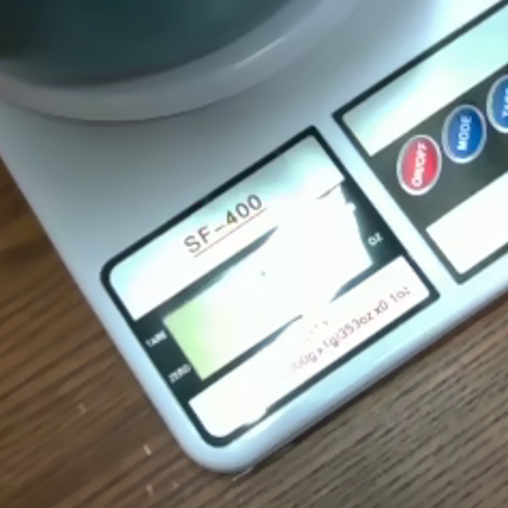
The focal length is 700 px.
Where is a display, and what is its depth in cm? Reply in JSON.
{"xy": [273, 279], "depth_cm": 17.6}
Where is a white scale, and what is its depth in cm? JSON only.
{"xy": [288, 226], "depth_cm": 17.7}
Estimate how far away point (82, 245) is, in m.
0.181
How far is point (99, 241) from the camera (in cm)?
18.0
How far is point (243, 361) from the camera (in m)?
0.173
